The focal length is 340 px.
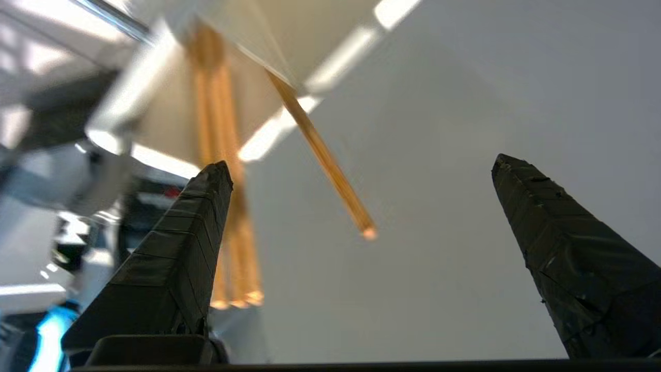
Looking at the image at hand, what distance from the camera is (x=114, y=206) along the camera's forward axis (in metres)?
0.651

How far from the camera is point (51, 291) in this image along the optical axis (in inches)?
29.97

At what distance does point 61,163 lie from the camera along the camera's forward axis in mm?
540

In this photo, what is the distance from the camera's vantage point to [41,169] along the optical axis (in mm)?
543

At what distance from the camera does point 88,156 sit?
53.9 centimetres

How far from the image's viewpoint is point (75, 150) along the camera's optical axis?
0.529 m

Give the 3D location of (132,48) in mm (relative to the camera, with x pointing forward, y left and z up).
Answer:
(678, 397, 286)

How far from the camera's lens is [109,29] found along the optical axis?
0.641m

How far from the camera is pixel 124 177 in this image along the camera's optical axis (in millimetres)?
600

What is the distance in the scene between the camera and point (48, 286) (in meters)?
0.747

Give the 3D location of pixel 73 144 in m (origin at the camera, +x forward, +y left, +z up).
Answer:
(0.522, 0.399, 0.069)
